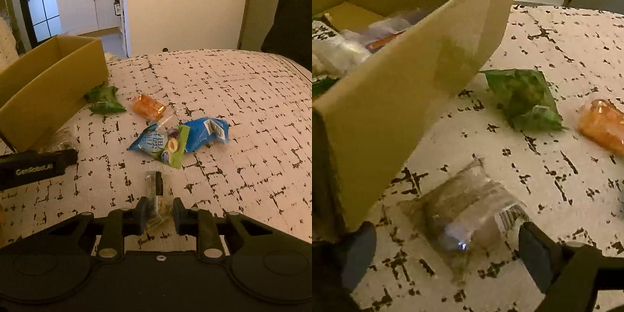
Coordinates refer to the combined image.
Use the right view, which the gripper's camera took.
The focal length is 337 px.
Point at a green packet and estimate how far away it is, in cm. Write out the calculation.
Pixel: (522, 98)
Endpoints: (512, 69), (536, 132)
Size in the image = sqrt((536 - 512)^2 + (132 - 69)^2) = 67 px
Actual size ≈ 4.4 cm
Distance = focal length * actual size / size in the image = 337 * 4.4 / 67 = 22.1 cm
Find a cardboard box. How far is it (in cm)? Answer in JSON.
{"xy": [380, 117], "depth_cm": 11.0}
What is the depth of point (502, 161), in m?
0.193
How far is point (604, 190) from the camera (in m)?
0.190
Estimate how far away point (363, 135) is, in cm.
10.3
